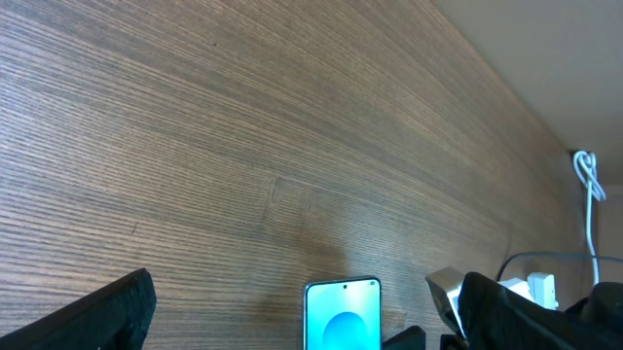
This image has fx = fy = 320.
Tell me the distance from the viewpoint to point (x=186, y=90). About 8.3 inches.
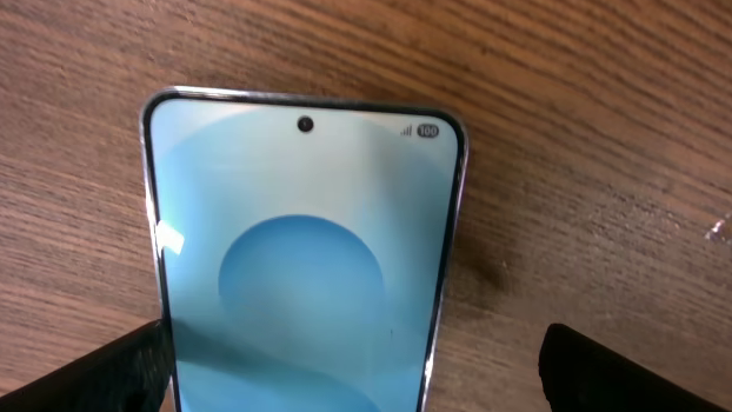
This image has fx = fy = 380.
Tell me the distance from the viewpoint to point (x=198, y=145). About 3.4 inches.
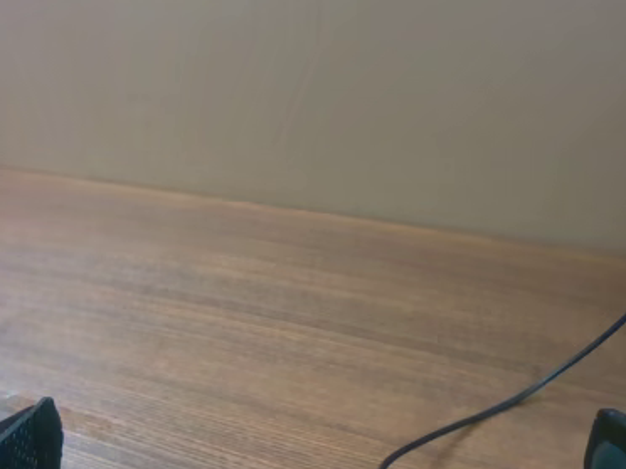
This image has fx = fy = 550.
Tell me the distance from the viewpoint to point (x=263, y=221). About 24.9 inches.
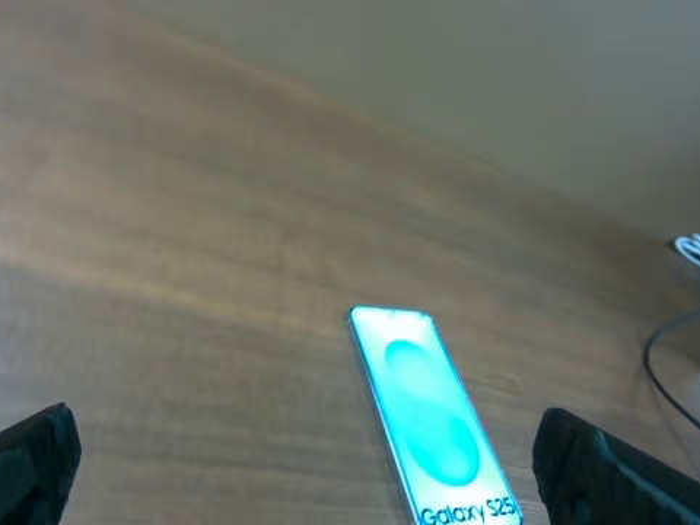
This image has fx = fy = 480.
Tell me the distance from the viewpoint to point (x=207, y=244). About 12.0 inches.
